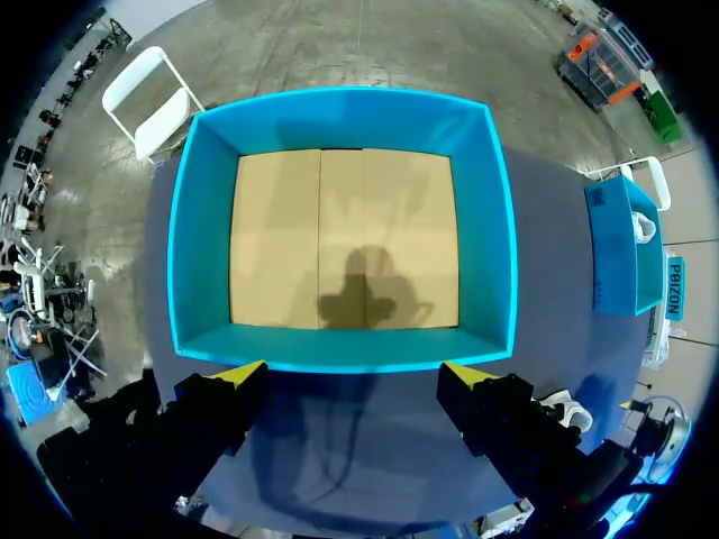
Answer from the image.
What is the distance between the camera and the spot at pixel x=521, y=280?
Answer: 34.7 cm
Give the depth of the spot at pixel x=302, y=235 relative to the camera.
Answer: 33.7 cm
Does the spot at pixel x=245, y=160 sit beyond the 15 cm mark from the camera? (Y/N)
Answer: Y
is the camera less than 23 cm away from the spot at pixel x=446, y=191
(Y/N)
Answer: N
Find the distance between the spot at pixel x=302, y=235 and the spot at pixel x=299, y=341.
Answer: 15.3 cm
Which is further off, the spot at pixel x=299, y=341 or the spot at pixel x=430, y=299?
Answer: the spot at pixel x=430, y=299
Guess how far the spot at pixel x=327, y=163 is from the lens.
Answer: 33.7 cm
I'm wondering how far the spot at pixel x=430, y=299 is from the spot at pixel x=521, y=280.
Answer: 18.4 cm
